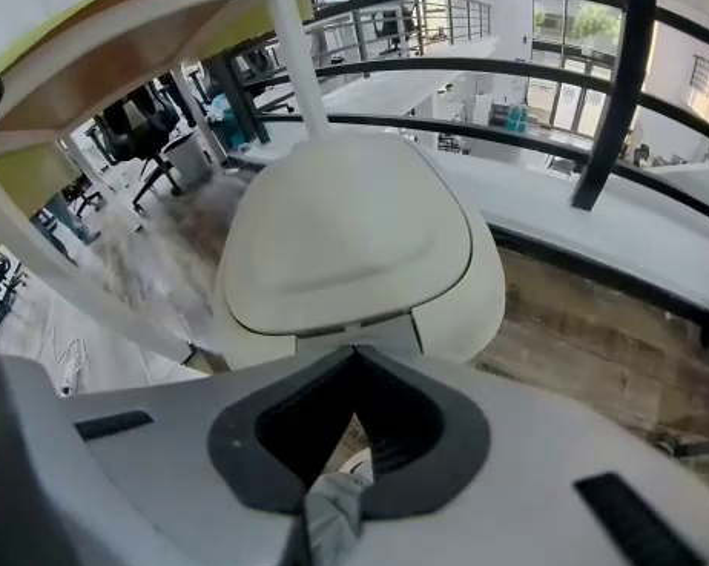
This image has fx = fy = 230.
[request] How far apart, point to point, are the spot at (255,111) and the spot at (303,65)? Use millimeters.
[reply] 736 millimetres.
[request] How far apart, point to point, are the spot at (175,256) and the spot at (404,42)? Use millimeters.
[reply] 3302 millimetres.
[request] How far apart, point to point, are the spot at (172,259) and the spot at (166,230)? Use millimeters.
[reply] 308 millimetres.
[request] Which is at a greater distance from the camera, the spot at (404,42) or the spot at (175,256)?
[reply] The spot at (404,42).
[request] Can you see whether the spot at (303,65) or the spot at (172,259) is farther from the camera?
[reply] The spot at (172,259).
[request] I'd like to know which is nearer the camera: the spot at (519,95) or the spot at (166,230).
[reply] The spot at (166,230).
